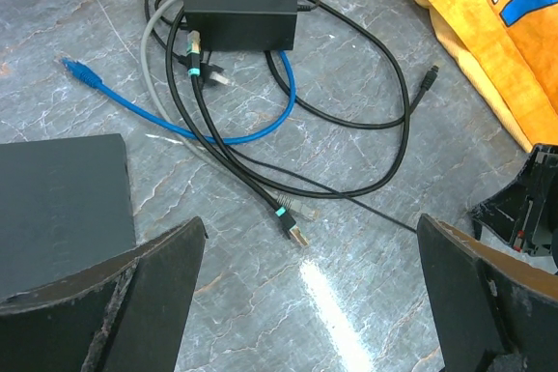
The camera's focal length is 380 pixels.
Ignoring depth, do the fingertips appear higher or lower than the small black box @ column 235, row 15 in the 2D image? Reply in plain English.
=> In the 2D image, the fingertips appear lower than the small black box @ column 235, row 15.
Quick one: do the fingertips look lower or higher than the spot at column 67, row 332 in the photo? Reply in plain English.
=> The fingertips are higher in the photo.
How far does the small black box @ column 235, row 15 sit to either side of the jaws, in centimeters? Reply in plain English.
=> For the small black box @ column 235, row 15: 7.2 cm to the left.
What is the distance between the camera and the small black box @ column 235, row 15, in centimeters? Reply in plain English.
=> The camera is 35.0 cm from the small black box @ column 235, row 15.
